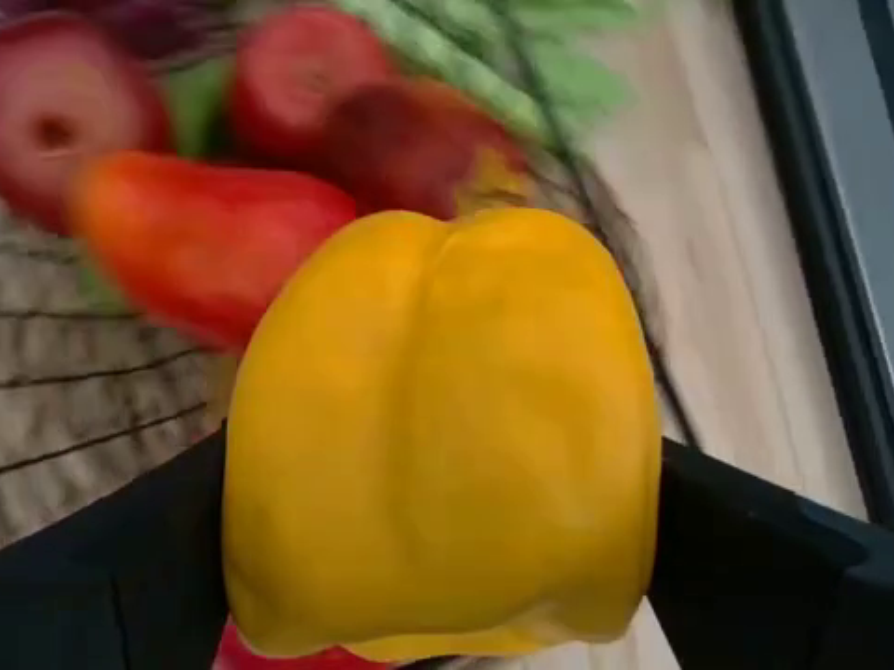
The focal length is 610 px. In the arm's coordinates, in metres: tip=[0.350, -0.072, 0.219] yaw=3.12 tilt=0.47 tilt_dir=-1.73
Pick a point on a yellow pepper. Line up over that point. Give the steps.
Yellow pepper: pixel (442, 477)
Spot straight below the gripper: (440, 440)
Offset right in the image ≈ -0.006 m
Offset up in the image ≈ -0.002 m
Image right, in the arm's axes = (cos(yaw), sin(yaw)) = (cos(3.12), sin(3.12)) = (-1.000, 0.022)
Image up, in the arm's axes = (-sin(yaw), cos(yaw)) = (-0.022, -1.000)
Move = offset right · image right + offset up · image up = -0.006 · (-1.000, 0.022) + (-0.002) · (-0.022, -1.000) = (0.006, 0.002) m
Goal = tip + move = (0.350, -0.072) + (0.006, 0.002) = (0.356, -0.070) m
Distance to move = √(0.006² + 0.002²) = 0.006 m
Lined up before moving (within 0.02 m)? 0.006 < 0.02, so yes
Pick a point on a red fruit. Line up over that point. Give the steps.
Red fruit: pixel (56, 95)
Spot straight below the gripper: (440, 440)
Offset right in the image ≈ -0.115 m
Offset up in the image ≈ 0.110 m
Image right, in the arm's axes = (cos(yaw), sin(yaw)) = (cos(3.12), sin(3.12)) = (-1.000, 0.022)
Image up, in the arm's axes = (-sin(yaw), cos(yaw)) = (-0.022, -1.000)
Move = offset right · image right + offset up · image up = -0.115 · (-1.000, 0.022) + 0.110 · (-0.022, -1.000) = (0.113, -0.113) m
Goal = tip + move = (0.350, -0.072) + (0.113, -0.113) = (0.463, -0.185) m
Distance to move = √(0.113² + (-0.113)²) = 0.160 m
Lined up before moving (within 0.02 m)? 0.160 ≥ 0.02, so no
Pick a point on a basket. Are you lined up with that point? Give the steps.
Basket: pixel (73, 391)
Spot straight below the gripper: (440, 440)
Offset right in the image ≈ -0.155 m
Offset up in the image ≈ 0.013 m
Image right, in the arm's axes = (cos(yaw), sin(yaw)) = (cos(3.12), sin(3.12)) = (-1.000, 0.022)
Image up, in the arm's axes = (-sin(yaw), cos(yaw)) = (-0.022, -1.000)
Move = offset right · image right + offset up · image up = -0.155 · (-1.000, 0.022) + 0.013 · (-0.022, -1.000) = (0.155, -0.016) m
Goal = tip + move = (0.350, -0.072) + (0.155, -0.016) = (0.505, -0.088) m
Distance to move = √(0.155² + (-0.016)²) = 0.156 m
Lined up (within 0.02 m)? 0.156 ≥ 0.02, so no
